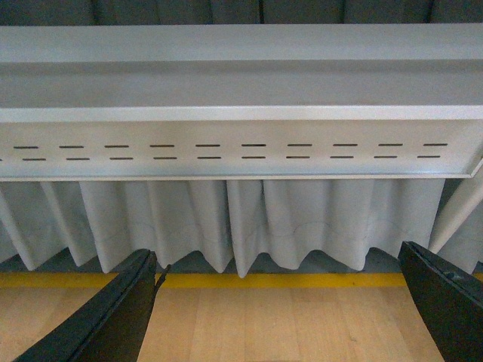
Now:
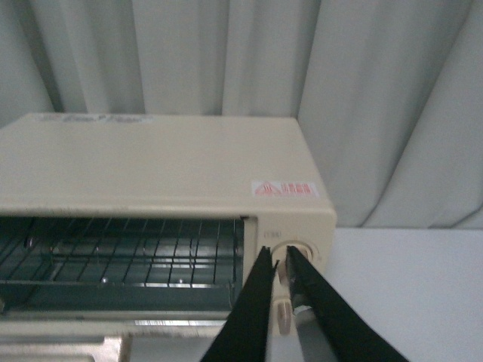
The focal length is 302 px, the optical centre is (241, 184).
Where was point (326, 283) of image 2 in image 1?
on the gripper
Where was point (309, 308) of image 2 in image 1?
on the gripper
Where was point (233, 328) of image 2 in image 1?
on the gripper
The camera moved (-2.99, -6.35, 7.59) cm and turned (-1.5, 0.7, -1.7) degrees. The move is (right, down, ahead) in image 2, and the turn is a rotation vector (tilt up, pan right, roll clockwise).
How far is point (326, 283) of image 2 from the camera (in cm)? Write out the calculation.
Match in image 1: it moves with the camera, so can't triangulate
Estimated depth ≈ 7.8 cm
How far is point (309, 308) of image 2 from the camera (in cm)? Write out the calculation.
Match in image 1: it moves with the camera, so can't triangulate
Estimated depth ≈ 7.1 cm
